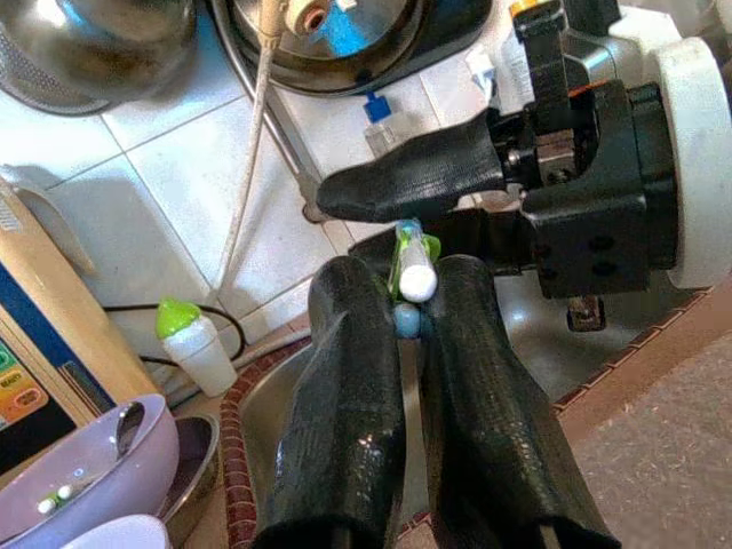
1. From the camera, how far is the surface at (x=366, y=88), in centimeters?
Estimated at 58 centimeters.
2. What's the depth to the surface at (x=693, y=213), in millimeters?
About 104 millimeters from the camera.
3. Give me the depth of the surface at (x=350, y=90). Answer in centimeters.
Close to 58 centimeters.
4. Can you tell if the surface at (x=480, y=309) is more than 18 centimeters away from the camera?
no
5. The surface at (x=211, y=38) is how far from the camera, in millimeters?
The surface at (x=211, y=38) sits about 540 millimeters away.
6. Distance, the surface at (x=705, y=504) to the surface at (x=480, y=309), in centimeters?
Estimated: 15 centimeters.
